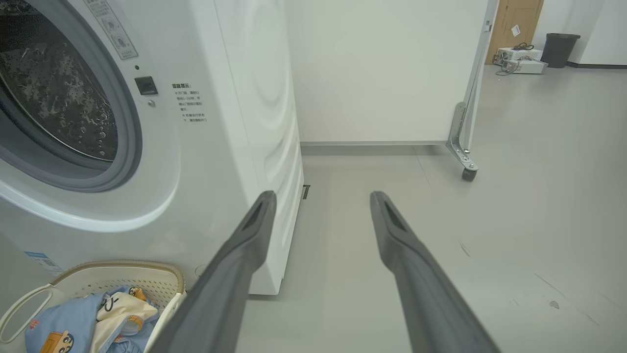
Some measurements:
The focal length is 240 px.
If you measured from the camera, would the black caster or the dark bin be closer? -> the black caster
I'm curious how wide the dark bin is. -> around 0.23 m
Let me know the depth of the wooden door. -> around 2.15 m
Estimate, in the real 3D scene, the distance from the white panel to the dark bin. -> around 2.43 m
